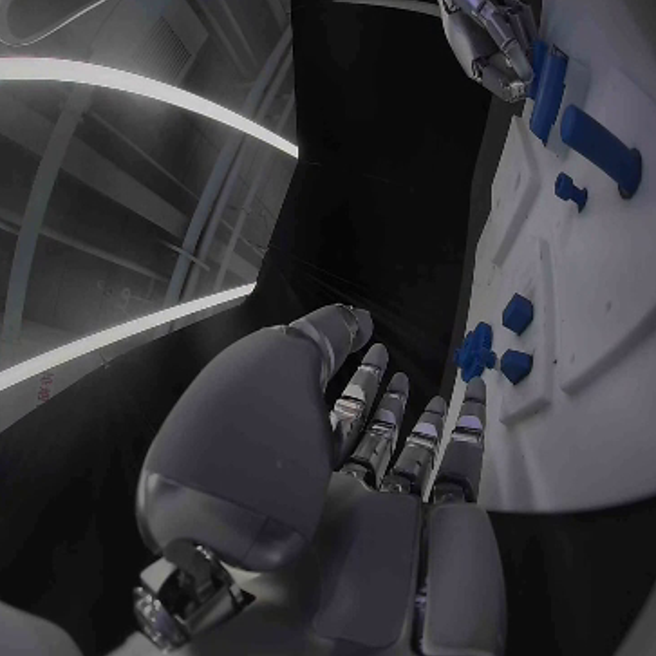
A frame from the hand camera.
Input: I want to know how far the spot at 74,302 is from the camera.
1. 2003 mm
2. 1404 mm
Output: 2.
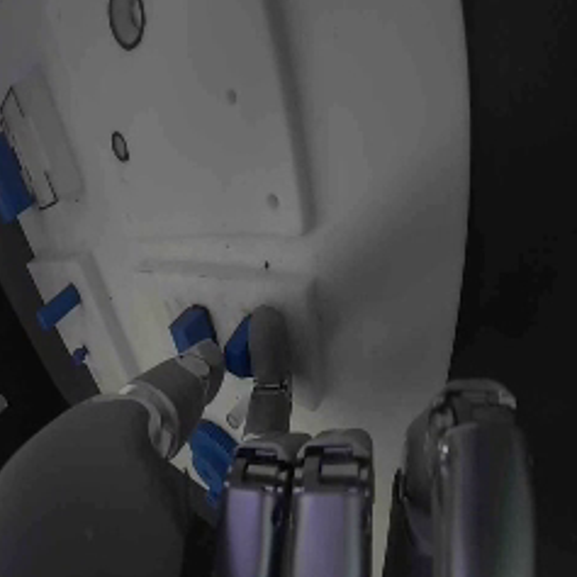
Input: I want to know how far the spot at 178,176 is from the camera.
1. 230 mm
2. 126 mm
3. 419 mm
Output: 2.
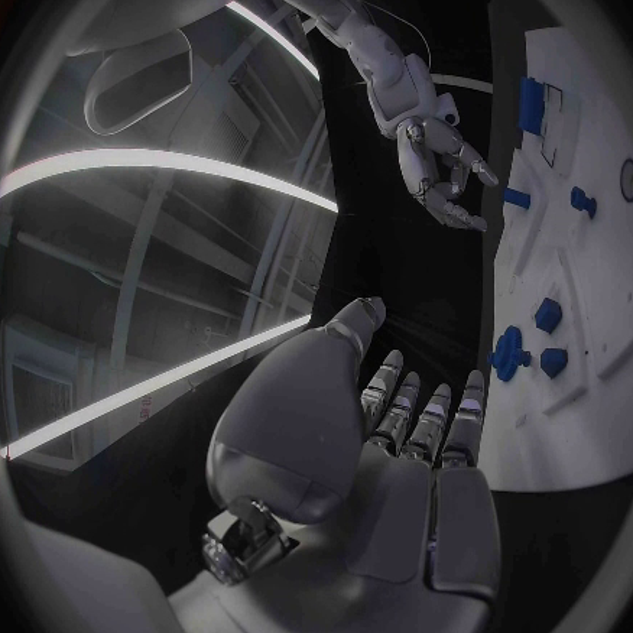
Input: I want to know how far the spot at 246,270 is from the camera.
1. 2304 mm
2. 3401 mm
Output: 1.
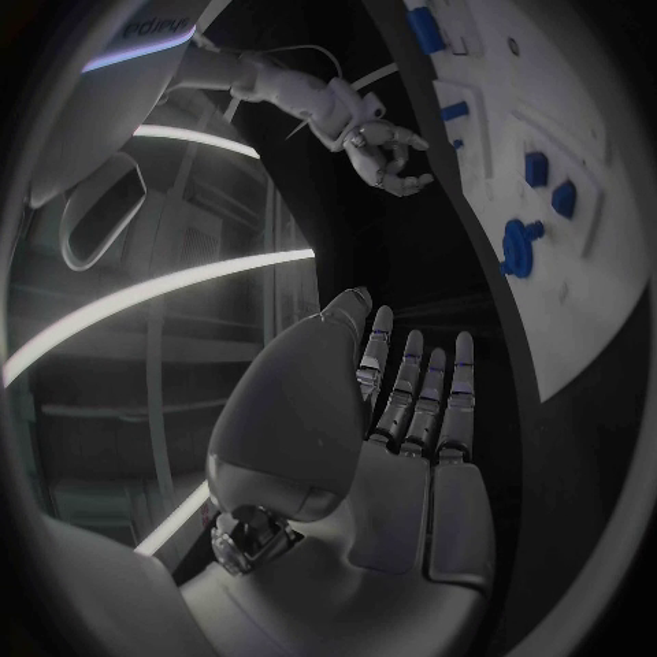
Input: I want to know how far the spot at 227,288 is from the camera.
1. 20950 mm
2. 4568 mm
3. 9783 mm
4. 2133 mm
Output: 4.
